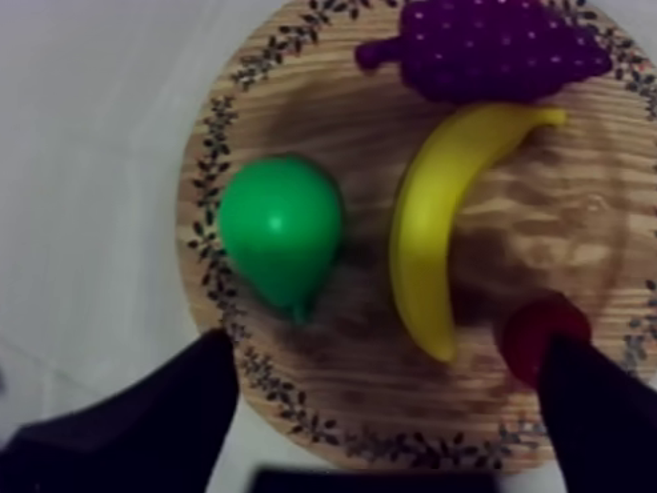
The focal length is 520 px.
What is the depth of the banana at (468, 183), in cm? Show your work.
Actual span ≈ 12.2 cm
Endpoints: (404, 320), (506, 104)
Span in the image = √((506 − 404)² + (320 − 104)²) = 239 px
Depth = focal length × actual span ÷ span in the image = 520 × 12.2 ÷ 239 = 26.5 cm
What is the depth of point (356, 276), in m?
0.289
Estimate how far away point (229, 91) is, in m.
0.285
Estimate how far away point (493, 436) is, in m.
0.278
